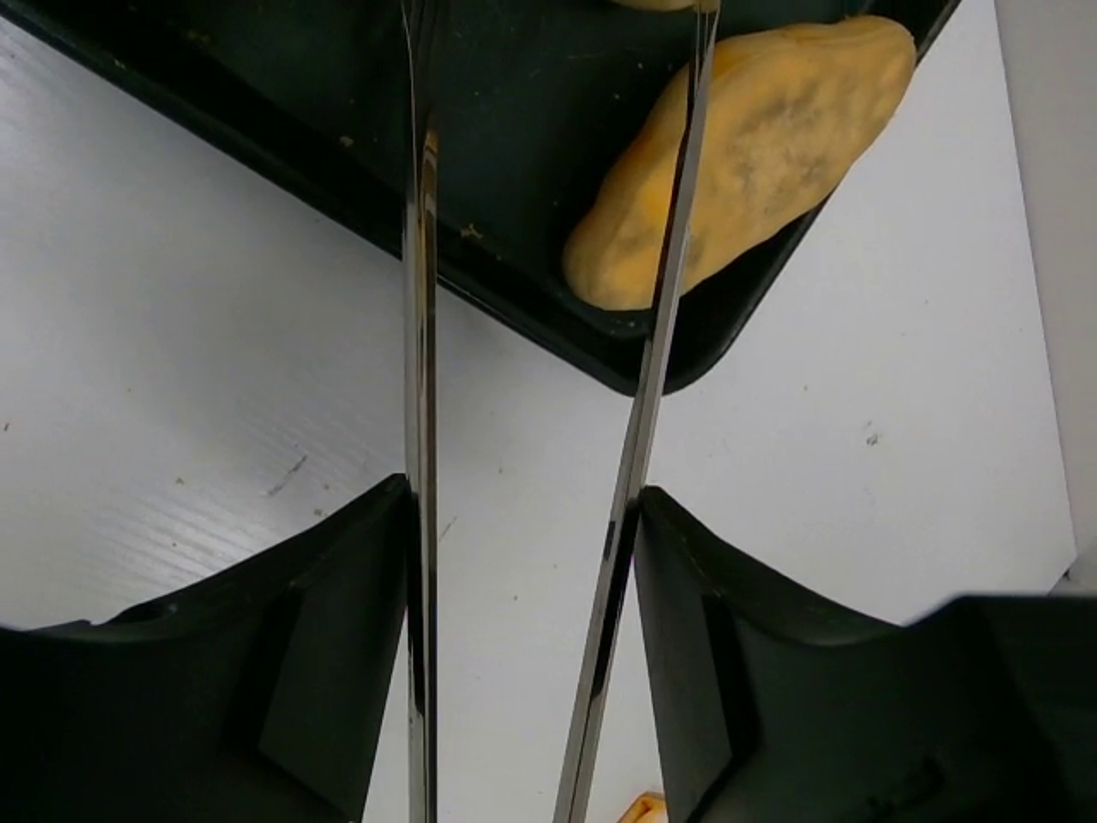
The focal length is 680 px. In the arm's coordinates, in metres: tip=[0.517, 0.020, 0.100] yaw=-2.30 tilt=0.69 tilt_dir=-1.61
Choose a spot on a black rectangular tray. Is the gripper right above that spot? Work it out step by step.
Black rectangular tray: pixel (225, 103)
Going straight down, the gripper lands at: (391, 371)
Error right in the image ≈ -0.035 m
Error up in the image ≈ 0.077 m
Image right, in the arm's axes = (cos(yaw), sin(yaw)) = (cos(-2.30), sin(-2.30)) = (-0.666, -0.746)
Image up, in the arm's axes = (-sin(yaw), cos(yaw)) = (0.746, -0.666)
Move = error right × image right + error up × image up = -0.035 × (-0.666, -0.746) + 0.077 × (0.746, -0.666) = (0.081, -0.025) m
Goal = tip + move = (0.517, 0.020) + (0.081, -0.025) = (0.598, -0.005) m
Distance to move = √(0.081² + (-0.025)²) = 0.085 m
Lined up (within 0.02 m)? 0.085 ≥ 0.02, so no
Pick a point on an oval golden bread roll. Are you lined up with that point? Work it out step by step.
Oval golden bread roll: pixel (755, 155)
Going straight down, the gripper lands at: (391, 371)
Error right in the image ≈ 0.101 m
Error up in the image ≈ 0.063 m
Image right, in the arm's axes = (cos(yaw), sin(yaw)) = (cos(-2.30), sin(-2.30)) = (-0.666, -0.746)
Image up, in the arm's axes = (-sin(yaw), cos(yaw)) = (0.746, -0.666)
Move = error right × image right + error up × image up = 0.101 × (-0.666, -0.746) + 0.063 × (0.746, -0.666) = (-0.020, -0.117) m
Goal = tip + move = (0.517, 0.020) + (-0.020, -0.117) = (0.497, -0.097) m
Distance to move = √((-0.020)² + (-0.117)²) = 0.119 m
Lined up (within 0.02 m)? 0.119 ≥ 0.02, so no
